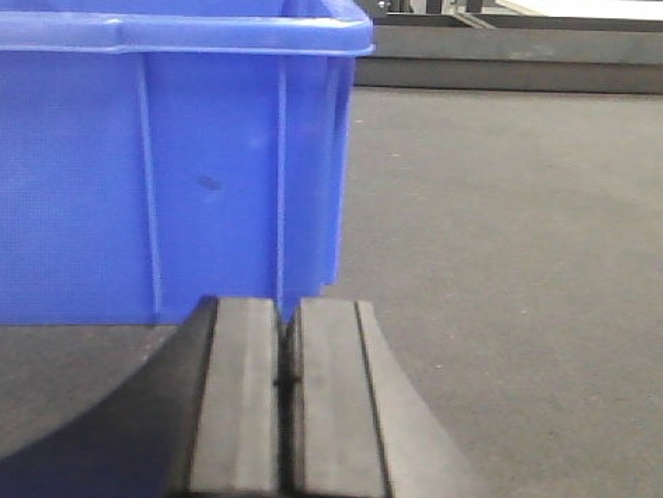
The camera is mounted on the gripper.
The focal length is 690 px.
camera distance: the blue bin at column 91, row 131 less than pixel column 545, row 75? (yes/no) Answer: yes
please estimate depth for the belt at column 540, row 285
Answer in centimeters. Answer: Estimated at 47.4 cm.
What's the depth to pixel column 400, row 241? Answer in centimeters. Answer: Approximately 51.6 cm.
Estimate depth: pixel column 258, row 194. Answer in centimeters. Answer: That's 35.3 cm.
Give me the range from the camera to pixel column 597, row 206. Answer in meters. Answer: Pixel column 597, row 206 sits about 0.618 m away.
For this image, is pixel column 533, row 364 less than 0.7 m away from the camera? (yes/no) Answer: yes
